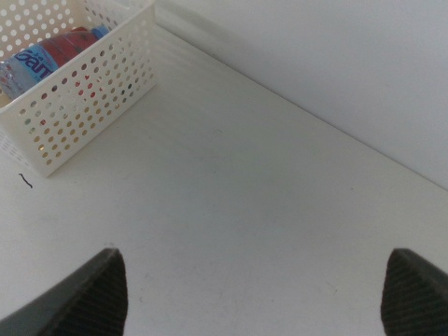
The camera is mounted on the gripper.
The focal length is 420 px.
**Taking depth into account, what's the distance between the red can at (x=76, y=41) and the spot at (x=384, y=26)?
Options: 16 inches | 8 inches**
16 inches

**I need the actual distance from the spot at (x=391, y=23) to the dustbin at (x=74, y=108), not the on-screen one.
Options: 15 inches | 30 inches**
15 inches

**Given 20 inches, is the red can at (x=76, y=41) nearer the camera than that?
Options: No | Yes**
No

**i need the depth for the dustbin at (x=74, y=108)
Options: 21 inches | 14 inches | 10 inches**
21 inches

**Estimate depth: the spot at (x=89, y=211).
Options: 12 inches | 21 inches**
21 inches

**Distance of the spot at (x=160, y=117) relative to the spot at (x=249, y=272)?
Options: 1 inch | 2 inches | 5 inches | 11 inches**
11 inches

